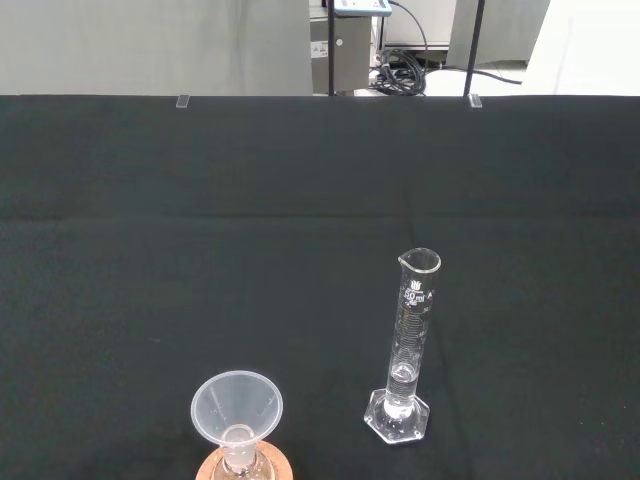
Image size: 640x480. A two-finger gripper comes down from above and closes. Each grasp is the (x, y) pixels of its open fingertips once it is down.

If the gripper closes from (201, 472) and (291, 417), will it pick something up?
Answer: Yes

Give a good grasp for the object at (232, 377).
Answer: [[181, 441], [297, 421]]

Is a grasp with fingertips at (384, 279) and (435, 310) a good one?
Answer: Yes

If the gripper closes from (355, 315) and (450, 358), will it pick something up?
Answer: No

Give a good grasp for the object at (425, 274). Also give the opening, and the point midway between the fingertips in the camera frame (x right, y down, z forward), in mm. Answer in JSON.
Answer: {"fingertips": [[382, 282], [449, 294]], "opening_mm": 51, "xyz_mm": [71, 36, 463]}

